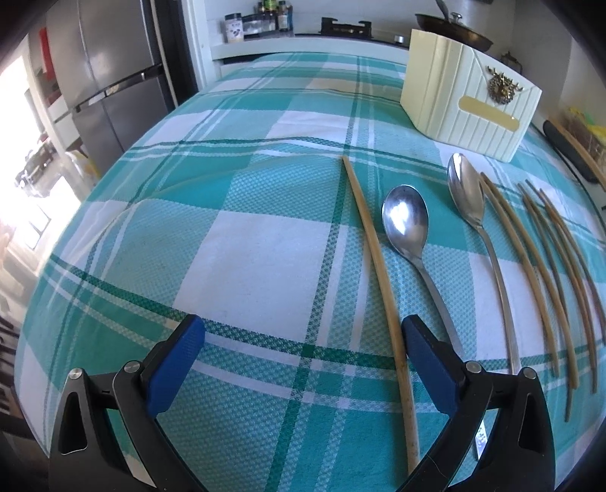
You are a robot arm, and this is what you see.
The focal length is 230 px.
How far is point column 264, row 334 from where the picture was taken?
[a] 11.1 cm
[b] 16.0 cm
a
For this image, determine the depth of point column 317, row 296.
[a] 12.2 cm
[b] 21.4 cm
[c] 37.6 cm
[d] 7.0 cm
a
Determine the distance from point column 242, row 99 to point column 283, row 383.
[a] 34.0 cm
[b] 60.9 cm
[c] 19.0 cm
a
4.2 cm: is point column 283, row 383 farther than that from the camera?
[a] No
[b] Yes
b
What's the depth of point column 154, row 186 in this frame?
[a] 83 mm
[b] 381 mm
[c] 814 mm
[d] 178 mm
d
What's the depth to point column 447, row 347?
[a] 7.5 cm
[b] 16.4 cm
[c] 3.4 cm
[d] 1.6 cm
a
